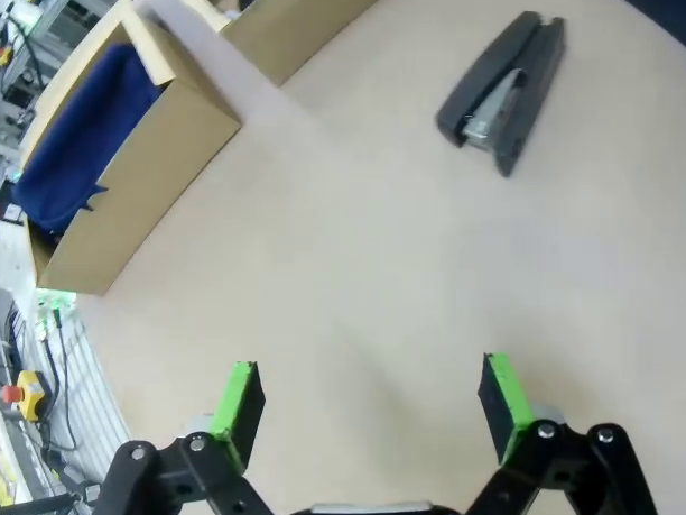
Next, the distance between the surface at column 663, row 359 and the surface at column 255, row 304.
approx. 11.3 inches

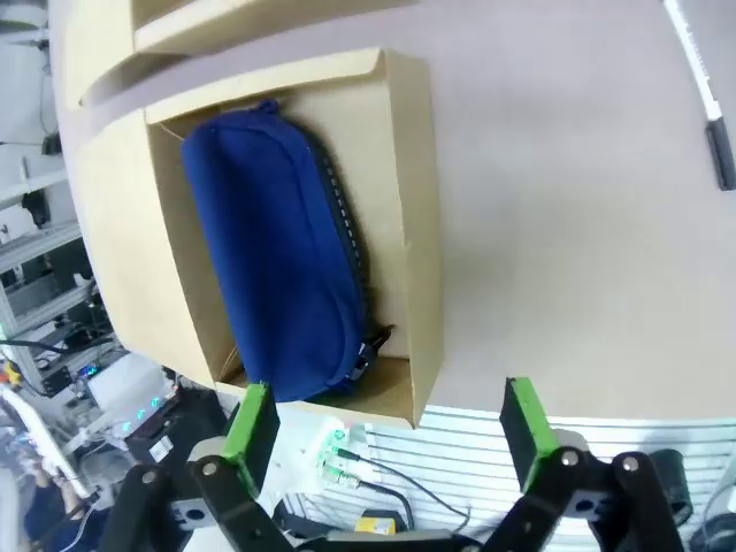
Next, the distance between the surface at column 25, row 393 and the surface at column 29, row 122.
approx. 59.6 inches

